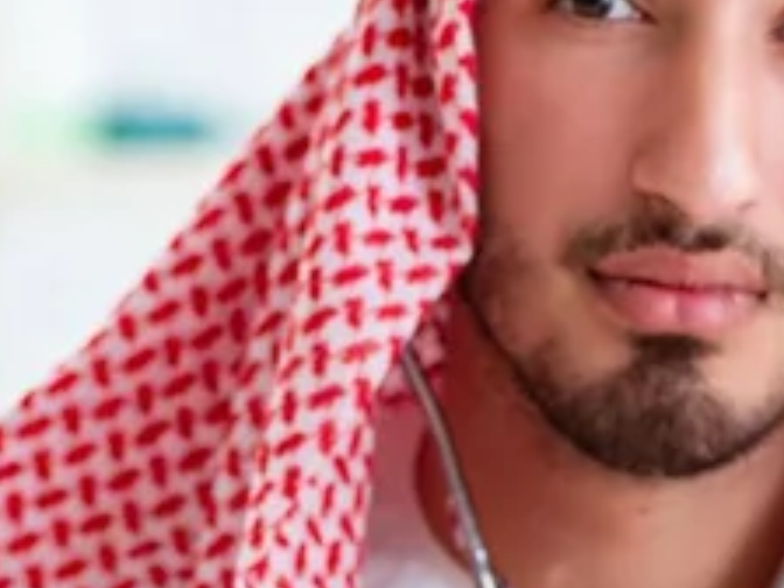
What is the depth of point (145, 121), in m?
3.230
